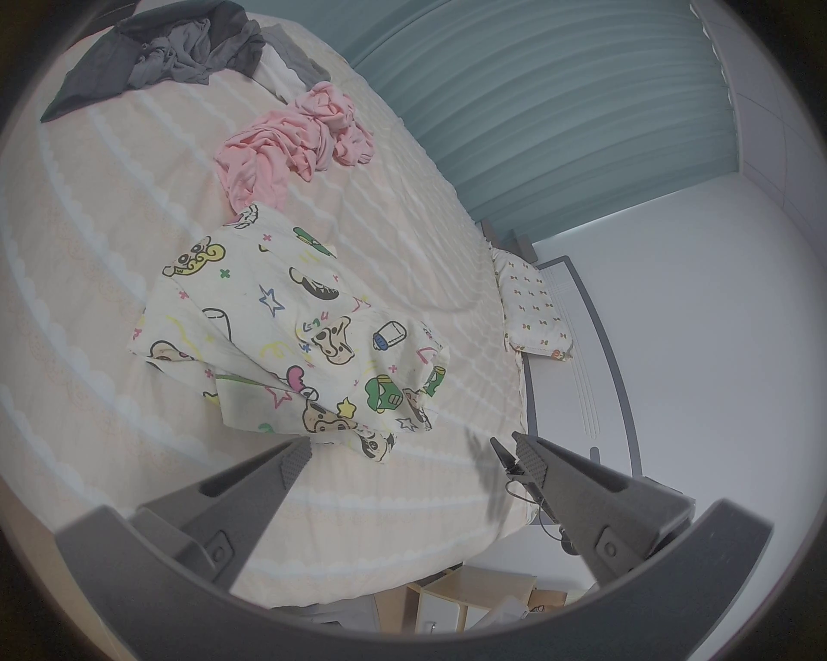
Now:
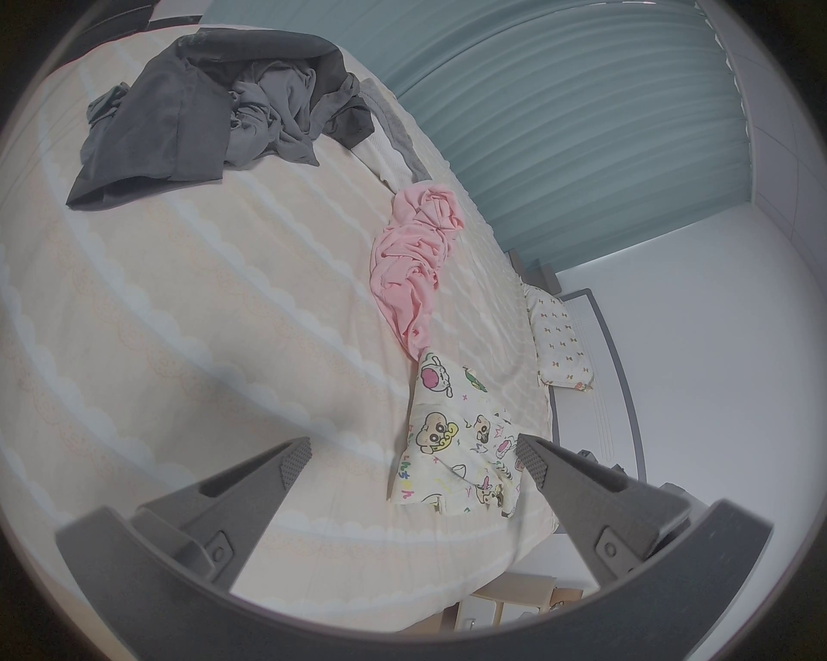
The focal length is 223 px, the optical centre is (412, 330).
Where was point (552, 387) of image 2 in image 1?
[525, 356]
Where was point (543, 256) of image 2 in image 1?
[518, 226]
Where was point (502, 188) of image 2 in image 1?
[466, 150]
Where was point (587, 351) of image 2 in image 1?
[566, 319]
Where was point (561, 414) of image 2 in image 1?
[537, 388]
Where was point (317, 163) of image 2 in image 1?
[207, 83]
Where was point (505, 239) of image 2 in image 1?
[475, 207]
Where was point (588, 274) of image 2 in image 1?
[567, 243]
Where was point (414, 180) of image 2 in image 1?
[306, 90]
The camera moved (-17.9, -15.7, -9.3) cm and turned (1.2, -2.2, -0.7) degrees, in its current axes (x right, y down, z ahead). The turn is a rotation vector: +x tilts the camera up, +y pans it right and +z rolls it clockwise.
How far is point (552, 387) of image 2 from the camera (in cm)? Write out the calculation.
Match in image 1: (525, 356)
Lens distortion: too large to triangulate
Depth by eye ≈ 117.0 cm
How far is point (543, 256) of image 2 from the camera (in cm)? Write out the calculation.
Match in image 1: (518, 226)
Lens distortion: too large to triangulate
Depth by eye ≈ 153.1 cm
